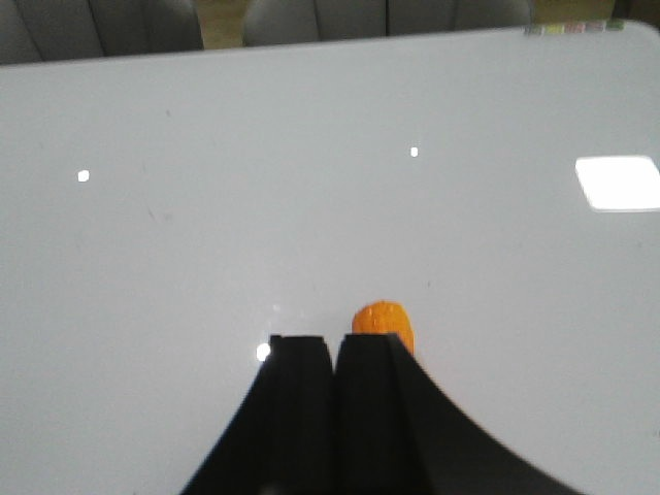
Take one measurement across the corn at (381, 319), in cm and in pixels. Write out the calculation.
Real span: about 4.2 cm
Edges: (358, 311), (414, 331)
Apparent span = sqrt((414 - 358)^2 + (331 - 311)^2) = 59 px
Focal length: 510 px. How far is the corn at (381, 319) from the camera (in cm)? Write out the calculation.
Depth = focal length * real span / apparent span = 510 * 4.2 / 59 = 36.3 cm
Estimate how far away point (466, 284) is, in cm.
43.2
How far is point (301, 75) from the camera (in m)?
0.71
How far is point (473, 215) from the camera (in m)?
0.49
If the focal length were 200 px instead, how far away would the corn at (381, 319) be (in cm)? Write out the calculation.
Depth = focal length * real span / apparent span = 200 * 4.2 / 59 = 14.2 cm
